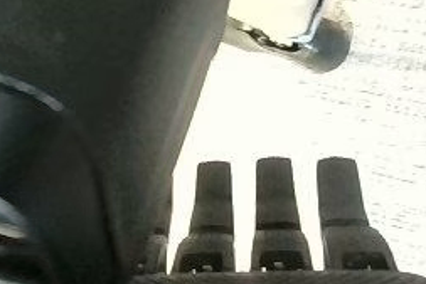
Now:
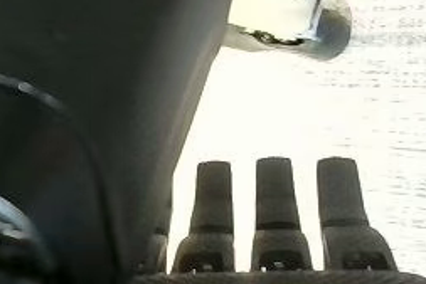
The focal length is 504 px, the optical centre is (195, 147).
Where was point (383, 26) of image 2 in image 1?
[383, 46]
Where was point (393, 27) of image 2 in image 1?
[393, 49]
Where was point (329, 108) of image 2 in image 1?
[315, 123]
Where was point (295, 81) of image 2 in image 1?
[285, 90]
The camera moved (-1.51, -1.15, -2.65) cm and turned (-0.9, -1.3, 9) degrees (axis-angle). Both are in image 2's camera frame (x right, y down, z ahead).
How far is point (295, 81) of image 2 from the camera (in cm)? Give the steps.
In image 1: (285, 90)
Lens distortion: small
Corrected for the turn = (285, 90) rotated by (0.9, 1.3, -9) degrees = (286, 67)
Disparity in y = 67 - 81 = -14 px
Pixels from centre = 67 - 147 = -80 px
Depth = (focal length * move down - pixels from centre * move ahead) / disparity = (504 * (-1.15) - (-80) * (-2.65)) / (-14) = (-579.6 - 212) / (-14) = -791.6 / (-14) = 56.5 cm
